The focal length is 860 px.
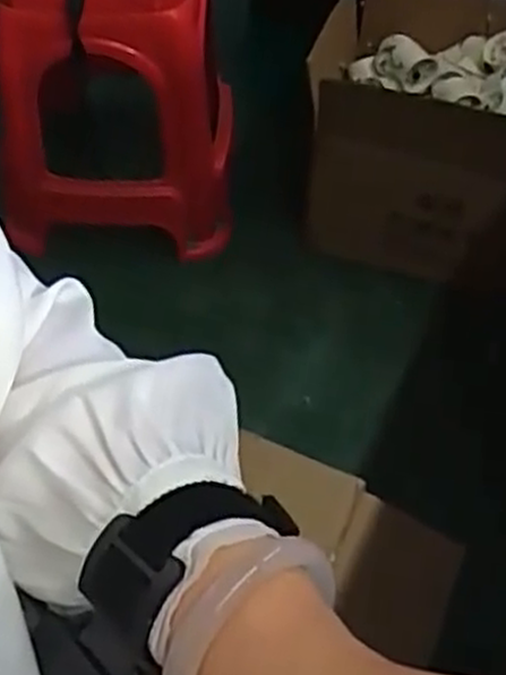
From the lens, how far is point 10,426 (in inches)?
12.86

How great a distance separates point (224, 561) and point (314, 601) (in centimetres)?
3.0

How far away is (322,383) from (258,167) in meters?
0.373

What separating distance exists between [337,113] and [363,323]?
35.5 centimetres

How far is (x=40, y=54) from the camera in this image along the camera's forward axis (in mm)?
1110

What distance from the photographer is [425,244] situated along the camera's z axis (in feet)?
4.316

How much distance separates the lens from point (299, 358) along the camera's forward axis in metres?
1.443

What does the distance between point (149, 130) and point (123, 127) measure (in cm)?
3.8

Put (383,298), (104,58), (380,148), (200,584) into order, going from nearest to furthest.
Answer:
(200,584) < (104,58) < (380,148) < (383,298)

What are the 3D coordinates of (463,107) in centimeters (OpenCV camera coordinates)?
(27.2, -29.9, 110.8)

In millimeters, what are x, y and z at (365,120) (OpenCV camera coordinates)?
(157, -306, 1198)

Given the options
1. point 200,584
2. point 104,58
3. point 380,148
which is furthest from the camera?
point 380,148

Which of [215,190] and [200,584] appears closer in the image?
[200,584]

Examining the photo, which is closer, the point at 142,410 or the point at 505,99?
the point at 142,410

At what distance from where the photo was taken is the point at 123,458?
30.8 cm

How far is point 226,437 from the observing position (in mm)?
343

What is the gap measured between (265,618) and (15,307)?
0.501 feet

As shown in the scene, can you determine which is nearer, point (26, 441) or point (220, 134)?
point (26, 441)

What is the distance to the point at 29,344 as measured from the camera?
34.2 cm

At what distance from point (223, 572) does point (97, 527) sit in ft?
0.176

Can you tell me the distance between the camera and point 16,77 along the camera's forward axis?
115.8cm

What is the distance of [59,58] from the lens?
3.637ft

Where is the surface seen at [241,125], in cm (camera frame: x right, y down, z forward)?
(-1.8, -33.5, 132.9)
